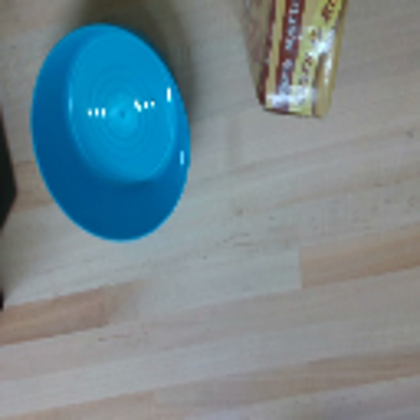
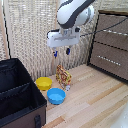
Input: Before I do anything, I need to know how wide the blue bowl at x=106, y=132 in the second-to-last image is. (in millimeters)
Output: ~149 mm.
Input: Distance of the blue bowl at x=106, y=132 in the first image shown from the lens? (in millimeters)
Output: ~411 mm.
